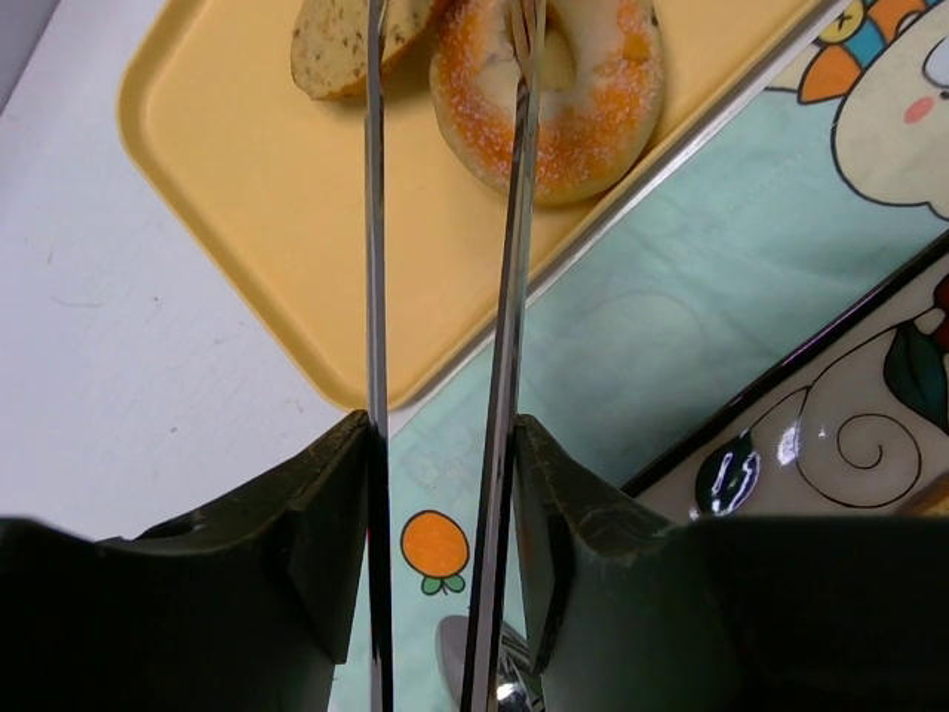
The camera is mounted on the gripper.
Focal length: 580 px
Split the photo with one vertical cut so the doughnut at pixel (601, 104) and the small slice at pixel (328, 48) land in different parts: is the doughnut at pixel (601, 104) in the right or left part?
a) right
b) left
a

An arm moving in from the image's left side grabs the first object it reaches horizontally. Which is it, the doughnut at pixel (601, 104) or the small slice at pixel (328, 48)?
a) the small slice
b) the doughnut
a

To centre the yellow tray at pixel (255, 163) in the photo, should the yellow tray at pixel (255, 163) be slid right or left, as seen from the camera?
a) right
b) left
a

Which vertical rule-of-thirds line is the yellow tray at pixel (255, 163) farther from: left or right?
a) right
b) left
a

